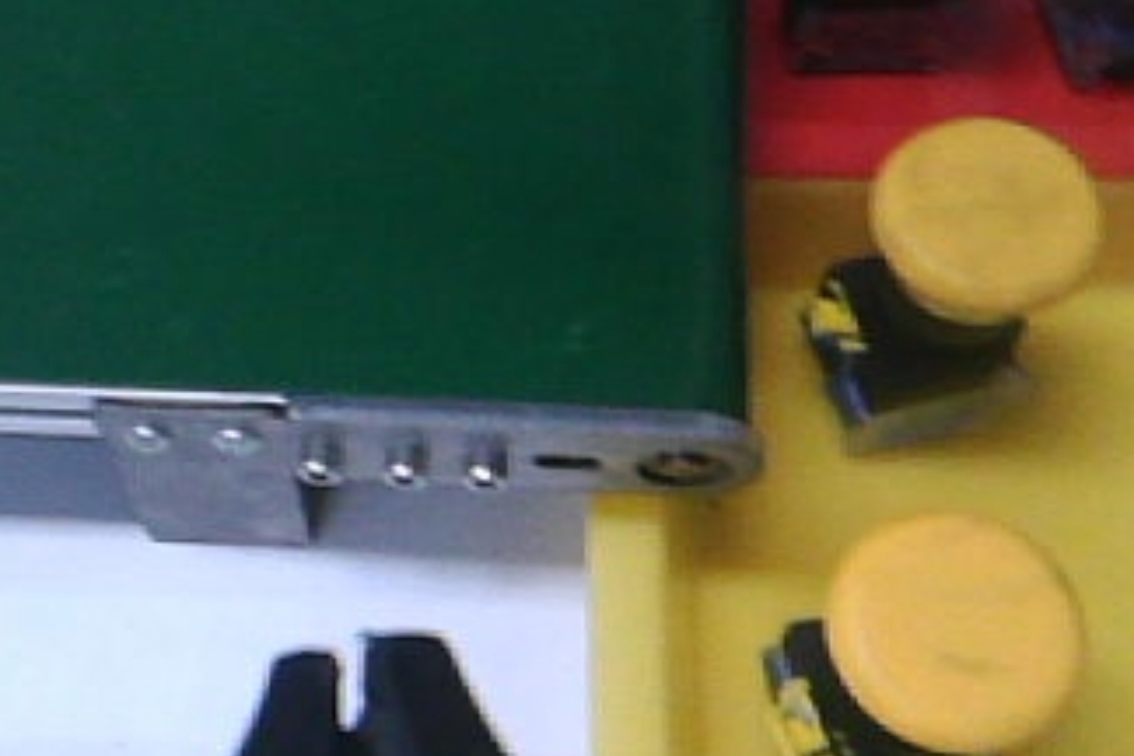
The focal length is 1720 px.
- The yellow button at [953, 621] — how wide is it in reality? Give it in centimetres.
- I'd put it at 3.7 cm.
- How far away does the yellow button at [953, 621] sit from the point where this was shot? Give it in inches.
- About 10.3 in.
